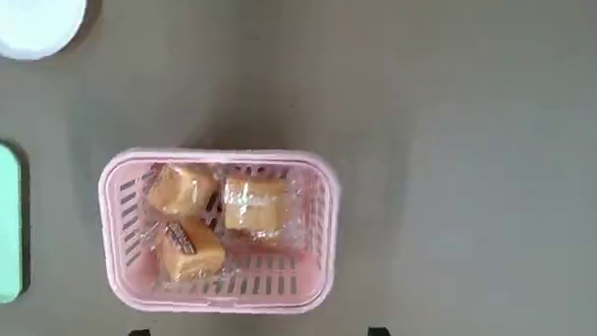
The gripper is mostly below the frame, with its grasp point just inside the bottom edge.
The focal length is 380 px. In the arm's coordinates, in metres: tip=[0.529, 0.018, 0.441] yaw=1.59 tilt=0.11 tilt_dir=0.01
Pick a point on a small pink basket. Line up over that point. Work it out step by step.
Small pink basket: at (277, 282)
Spot straight below the gripper: (279, 169)
Gap right in the image ~ -0.003 m
Gap up in the image ~ -0.147 m
Image right, in the arm's axes = (cos(yaw), sin(yaw)) = (cos(1.59), sin(1.59)) = (-0.019, 1.000)
Image up, in the arm's axes = (-sin(yaw), cos(yaw)) = (-1.000, -0.019)
Move = gap right * image right + gap up * image up = -0.003 * (-0.019, 1.000) + (-0.147) * (-1.000, -0.019) = (0.147, 0.000) m
Target = tip + move = (0.529, 0.018) + (0.147, 0.000) = (0.676, 0.018) m
Distance to move = sqrt(0.147**2 + 0.000**2) = 0.147 m
Lined up to begin with (within 0.02 m)? 0.147 >= 0.02, so no
